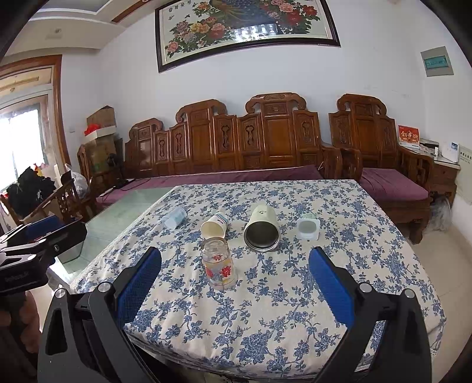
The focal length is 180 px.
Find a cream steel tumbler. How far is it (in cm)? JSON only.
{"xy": [262, 228], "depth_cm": 47.4}
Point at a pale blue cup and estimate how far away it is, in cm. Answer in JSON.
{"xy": [175, 217], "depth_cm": 60.4}
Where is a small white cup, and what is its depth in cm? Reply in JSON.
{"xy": [308, 226], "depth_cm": 45.6}
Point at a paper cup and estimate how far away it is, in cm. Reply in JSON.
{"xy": [214, 226], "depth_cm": 50.5}
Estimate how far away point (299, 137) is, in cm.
139.3
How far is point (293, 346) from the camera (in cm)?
21.4
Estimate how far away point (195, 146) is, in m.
1.659
